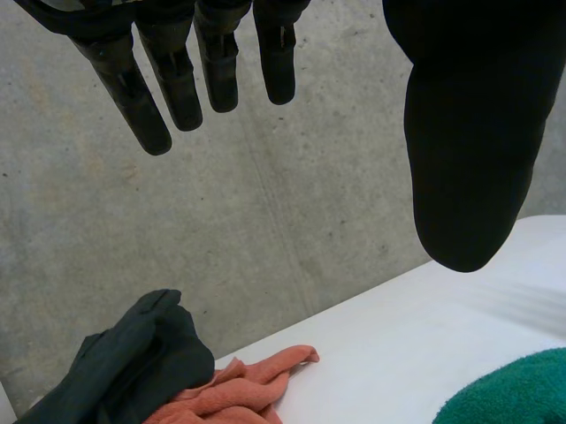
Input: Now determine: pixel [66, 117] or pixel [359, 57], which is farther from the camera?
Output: pixel [359, 57]
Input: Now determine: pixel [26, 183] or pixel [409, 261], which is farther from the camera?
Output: pixel [409, 261]
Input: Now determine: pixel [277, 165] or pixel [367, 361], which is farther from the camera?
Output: pixel [277, 165]
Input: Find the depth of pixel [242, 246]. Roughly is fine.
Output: 721 millimetres
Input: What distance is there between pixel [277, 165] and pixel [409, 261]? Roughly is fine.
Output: 393 millimetres
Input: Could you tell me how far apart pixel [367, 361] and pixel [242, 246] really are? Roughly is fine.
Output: 335 millimetres
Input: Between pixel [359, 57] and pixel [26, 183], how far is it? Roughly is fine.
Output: 725 millimetres
